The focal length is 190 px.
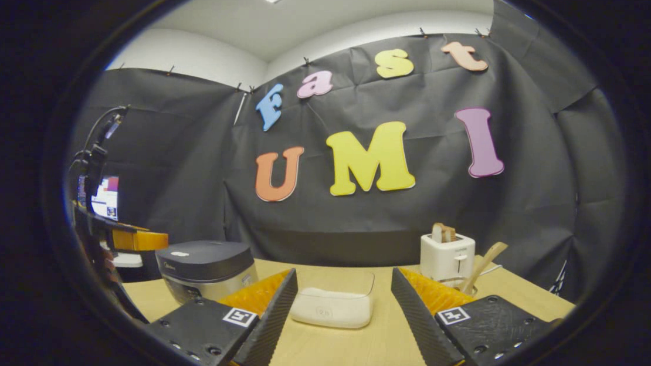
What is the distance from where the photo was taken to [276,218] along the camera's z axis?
1.004 m

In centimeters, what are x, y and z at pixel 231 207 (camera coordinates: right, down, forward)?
(-65.2, 17.3, 120.9)

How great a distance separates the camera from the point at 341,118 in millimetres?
903

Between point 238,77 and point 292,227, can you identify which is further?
point 238,77

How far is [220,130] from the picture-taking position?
1222 millimetres

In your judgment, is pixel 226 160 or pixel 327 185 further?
pixel 226 160

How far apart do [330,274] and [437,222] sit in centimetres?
49.2

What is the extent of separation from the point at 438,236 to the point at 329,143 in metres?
0.661

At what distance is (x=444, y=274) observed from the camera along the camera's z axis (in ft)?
1.270

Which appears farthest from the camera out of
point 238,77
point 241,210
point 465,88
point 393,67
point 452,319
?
point 238,77

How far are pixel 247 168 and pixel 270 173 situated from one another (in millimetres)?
222

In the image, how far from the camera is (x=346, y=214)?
81.4cm

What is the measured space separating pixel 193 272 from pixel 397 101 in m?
0.982

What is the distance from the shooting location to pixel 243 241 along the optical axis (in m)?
1.139

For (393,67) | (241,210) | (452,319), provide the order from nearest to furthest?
(452,319), (393,67), (241,210)

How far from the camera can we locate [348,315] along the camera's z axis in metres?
0.305

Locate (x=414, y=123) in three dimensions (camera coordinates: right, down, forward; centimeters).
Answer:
(36.5, -29.4, 71.9)

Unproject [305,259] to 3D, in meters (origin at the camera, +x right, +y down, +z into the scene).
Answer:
(-0.108, 0.434, 0.900)

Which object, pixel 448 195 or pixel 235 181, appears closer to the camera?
pixel 448 195

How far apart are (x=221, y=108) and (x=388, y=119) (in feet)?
3.942

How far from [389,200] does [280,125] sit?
2.721ft

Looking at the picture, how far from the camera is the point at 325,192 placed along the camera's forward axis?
88.6 cm

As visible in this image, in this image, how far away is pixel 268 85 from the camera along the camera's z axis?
4.205 ft
